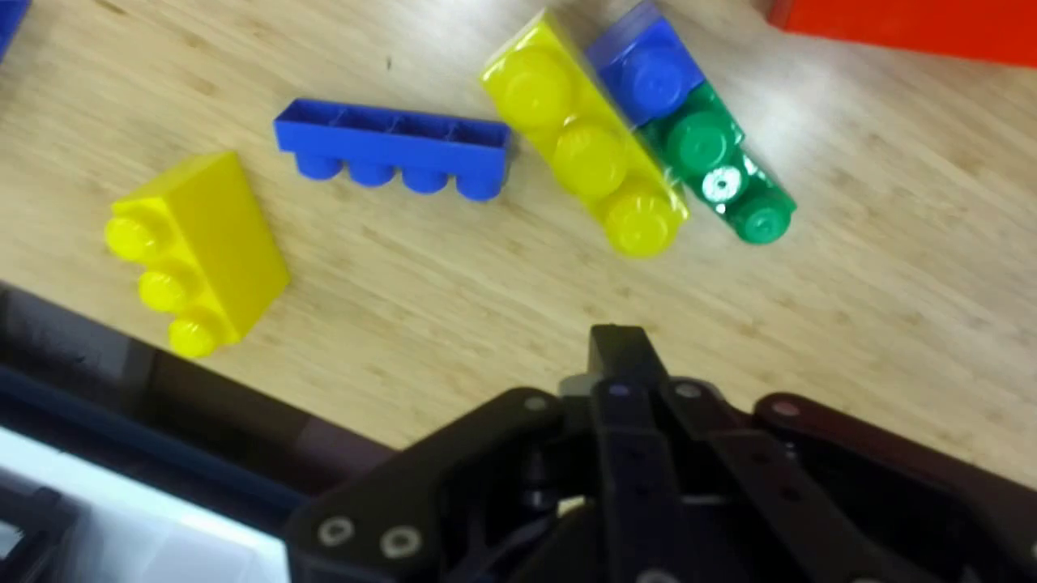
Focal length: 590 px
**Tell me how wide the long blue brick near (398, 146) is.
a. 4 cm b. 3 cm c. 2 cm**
a

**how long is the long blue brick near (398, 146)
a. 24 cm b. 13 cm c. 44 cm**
b

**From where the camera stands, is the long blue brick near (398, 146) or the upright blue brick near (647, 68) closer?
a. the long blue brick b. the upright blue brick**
b

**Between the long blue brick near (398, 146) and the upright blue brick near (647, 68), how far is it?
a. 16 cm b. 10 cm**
a

